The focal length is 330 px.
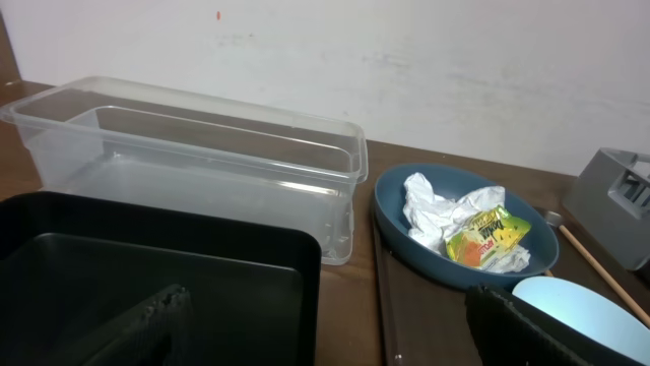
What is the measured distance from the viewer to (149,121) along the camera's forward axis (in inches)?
15.93

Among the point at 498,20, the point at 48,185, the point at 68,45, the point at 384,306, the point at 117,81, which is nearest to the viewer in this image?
the point at 384,306

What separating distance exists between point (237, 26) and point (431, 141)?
392mm

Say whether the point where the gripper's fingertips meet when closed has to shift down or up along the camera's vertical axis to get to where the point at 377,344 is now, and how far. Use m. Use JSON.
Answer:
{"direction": "down", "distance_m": 0.097}

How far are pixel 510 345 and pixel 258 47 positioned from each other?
22.05 inches

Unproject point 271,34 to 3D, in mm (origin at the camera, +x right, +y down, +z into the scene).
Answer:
(-91, -243, 534)

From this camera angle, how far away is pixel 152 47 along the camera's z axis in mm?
550

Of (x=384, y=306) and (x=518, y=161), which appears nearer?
(x=384, y=306)

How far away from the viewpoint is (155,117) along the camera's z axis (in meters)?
0.40

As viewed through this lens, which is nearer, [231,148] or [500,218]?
[500,218]

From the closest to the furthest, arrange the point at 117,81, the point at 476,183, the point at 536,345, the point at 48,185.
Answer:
the point at 536,345 → the point at 48,185 → the point at 117,81 → the point at 476,183

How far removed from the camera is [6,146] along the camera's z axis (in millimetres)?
408

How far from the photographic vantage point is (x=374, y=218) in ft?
1.31

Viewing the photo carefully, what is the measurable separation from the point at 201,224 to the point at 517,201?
1.209 feet

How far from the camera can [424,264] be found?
1.056 feet

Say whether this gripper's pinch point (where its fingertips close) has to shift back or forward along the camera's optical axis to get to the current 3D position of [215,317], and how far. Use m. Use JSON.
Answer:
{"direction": "forward", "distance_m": 0.165}

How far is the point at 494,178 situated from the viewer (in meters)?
0.57

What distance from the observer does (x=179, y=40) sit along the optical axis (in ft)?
1.78

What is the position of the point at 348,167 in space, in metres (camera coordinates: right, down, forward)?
(0.026, -0.020, 0.406)

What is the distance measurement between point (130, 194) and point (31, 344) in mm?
138

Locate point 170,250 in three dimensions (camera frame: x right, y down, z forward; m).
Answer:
(-0.149, 0.063, 0.310)

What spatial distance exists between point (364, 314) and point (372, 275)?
0.05 m

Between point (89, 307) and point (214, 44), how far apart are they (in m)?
0.44

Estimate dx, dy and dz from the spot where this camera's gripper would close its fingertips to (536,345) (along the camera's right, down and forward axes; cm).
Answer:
(4.2, -0.2, -3.1)

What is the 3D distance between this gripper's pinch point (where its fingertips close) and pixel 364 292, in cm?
22.9

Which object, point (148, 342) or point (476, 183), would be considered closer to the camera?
point (148, 342)

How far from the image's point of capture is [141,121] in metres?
0.40
